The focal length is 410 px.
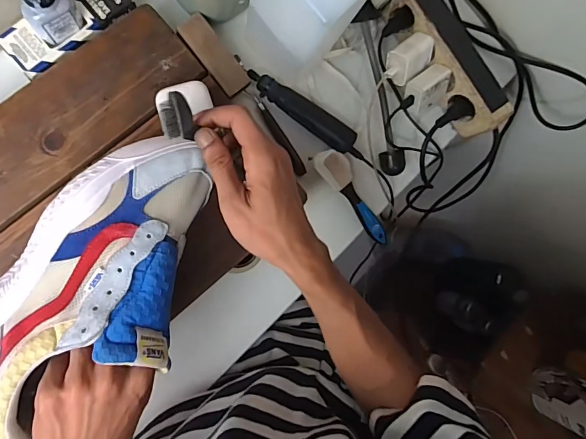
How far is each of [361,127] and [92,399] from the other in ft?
1.351

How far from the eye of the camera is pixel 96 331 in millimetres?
291

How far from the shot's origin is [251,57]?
0.486m

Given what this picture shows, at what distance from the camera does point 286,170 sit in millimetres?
331

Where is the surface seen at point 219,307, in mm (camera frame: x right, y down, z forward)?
(-95, 109, 502)

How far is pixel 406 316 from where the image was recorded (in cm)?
121.8

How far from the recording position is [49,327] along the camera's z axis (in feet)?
0.972

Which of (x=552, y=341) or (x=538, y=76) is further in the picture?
(x=552, y=341)

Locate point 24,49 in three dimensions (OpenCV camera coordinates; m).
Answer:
(-0.283, -0.178, 0.394)

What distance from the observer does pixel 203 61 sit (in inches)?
17.21

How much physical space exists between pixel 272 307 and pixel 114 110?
29.1 centimetres

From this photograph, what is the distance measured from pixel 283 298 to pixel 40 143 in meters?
0.320

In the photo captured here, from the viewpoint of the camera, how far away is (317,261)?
34.3cm

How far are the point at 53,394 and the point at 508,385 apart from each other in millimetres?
780

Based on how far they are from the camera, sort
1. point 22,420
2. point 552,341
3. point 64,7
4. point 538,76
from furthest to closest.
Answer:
1. point 552,341
2. point 538,76
3. point 64,7
4. point 22,420

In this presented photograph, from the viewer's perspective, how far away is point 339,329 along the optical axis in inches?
14.79

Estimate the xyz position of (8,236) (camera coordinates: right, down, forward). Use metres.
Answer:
(-0.292, 0.018, 0.386)

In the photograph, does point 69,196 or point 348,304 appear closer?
point 69,196

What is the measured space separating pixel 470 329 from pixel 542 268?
258 millimetres

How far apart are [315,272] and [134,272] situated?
0.146m

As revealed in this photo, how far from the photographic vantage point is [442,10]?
0.512 meters

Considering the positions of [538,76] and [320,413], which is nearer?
[320,413]

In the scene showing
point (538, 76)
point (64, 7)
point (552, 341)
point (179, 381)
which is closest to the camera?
point (64, 7)
